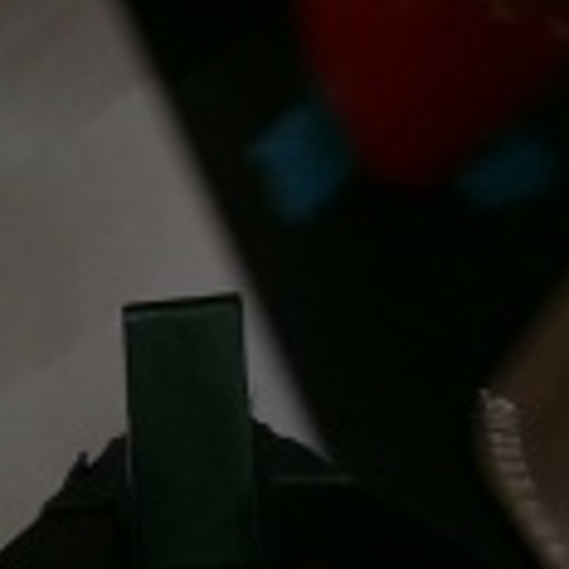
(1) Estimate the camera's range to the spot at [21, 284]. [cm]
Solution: The distance between the lens and the spot at [21, 284] is 25.5 centimetres.
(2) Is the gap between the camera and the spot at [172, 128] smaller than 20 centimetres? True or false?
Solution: False.
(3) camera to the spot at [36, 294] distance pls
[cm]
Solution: Looking through the camera, the spot at [36, 294] is about 25.4 centimetres away.
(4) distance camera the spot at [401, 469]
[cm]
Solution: From where the picture was taken, the spot at [401, 469] is about 23.9 centimetres away.
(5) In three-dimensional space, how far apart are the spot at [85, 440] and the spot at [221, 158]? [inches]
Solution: The segment joining the spot at [85, 440] and the spot at [221, 158] has a length of 3.4 inches.
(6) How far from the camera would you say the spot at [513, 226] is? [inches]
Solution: The camera is separated from the spot at [513, 226] by 10.2 inches.
